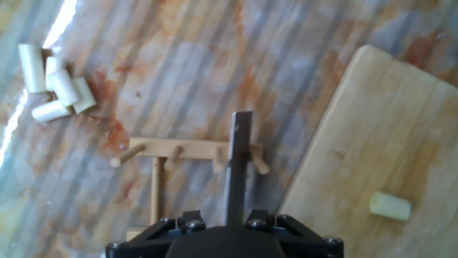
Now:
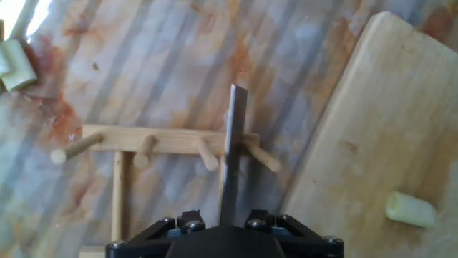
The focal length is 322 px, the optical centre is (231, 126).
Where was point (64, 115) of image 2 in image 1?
[116, 130]
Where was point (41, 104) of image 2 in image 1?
[99, 122]
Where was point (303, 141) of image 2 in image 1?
[300, 150]
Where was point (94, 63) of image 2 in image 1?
[138, 92]
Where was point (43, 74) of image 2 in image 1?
[101, 100]
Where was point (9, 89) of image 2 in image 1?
[78, 112]
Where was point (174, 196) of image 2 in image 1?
[197, 192]
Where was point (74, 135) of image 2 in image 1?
[123, 145]
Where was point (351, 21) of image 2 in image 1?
[340, 52]
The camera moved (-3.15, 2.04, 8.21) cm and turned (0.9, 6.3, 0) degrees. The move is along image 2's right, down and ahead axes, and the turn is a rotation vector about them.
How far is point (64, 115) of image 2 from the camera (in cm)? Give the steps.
In image 1: (116, 130)
Lens distortion: small
Without the rotation = (116, 130) rotated by (-0.9, -6.3, 0) degrees = (74, 135)
Disparity in y = 135 - 115 = 20 px
Pixels from centre = 135 - 126 = 9 px
Depth = (focal length · move down - pixels from centre · move ahead) / disparity = (322 · 2.04 - 9 · 8.21) / 20 = (656.88 - 73.89) / 20 = 582.99 / 20 = 29.1 cm
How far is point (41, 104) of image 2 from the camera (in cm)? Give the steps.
In image 1: (99, 122)
Lens distortion: small
Without the rotation = (99, 122) rotated by (-0.9, -6.3, 0) degrees = (56, 127)
Disparity in y = 127 - 104 = 23 px
Pixels from centre = 127 - 126 = 1 px
Depth = (focal length · move down - pixels from centre · move ahead) / disparity = (322 · 2.04 - 1 · 8.21) / 23 = (656.88 - 8.21) / 23 = 648.67 / 23 = 28.2 cm
